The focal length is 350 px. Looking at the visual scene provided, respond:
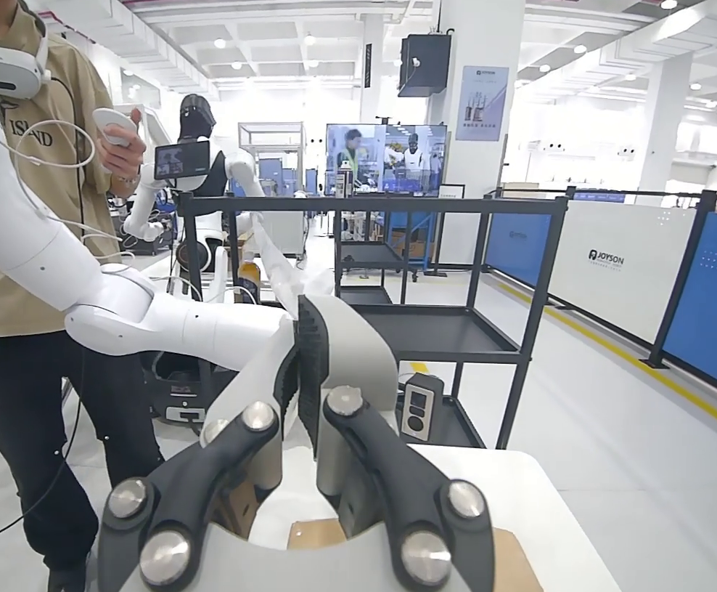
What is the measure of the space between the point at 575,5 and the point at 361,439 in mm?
6372

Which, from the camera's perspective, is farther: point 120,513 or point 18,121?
point 18,121

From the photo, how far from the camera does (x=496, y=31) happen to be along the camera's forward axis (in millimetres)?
3450

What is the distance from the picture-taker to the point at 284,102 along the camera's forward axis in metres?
5.90

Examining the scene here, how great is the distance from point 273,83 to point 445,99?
3.48 metres

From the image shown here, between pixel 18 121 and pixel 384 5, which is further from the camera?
pixel 384 5

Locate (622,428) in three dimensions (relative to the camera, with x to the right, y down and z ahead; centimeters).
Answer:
(130.0, 67.3, 183.0)

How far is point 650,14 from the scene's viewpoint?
4504mm

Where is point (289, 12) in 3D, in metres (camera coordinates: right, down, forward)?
(-0.896, -3.675, 4.538)

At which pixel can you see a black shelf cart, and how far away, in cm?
(437, 327), 99.9 cm

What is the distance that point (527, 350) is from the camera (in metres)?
0.87

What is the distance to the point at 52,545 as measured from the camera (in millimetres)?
716

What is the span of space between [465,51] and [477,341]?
362.6 cm

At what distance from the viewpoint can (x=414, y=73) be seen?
3731 mm

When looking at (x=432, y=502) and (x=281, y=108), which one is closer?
(x=432, y=502)

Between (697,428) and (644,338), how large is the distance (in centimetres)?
93.7

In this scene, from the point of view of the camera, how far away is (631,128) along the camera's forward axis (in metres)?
5.00

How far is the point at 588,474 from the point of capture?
1.51 meters
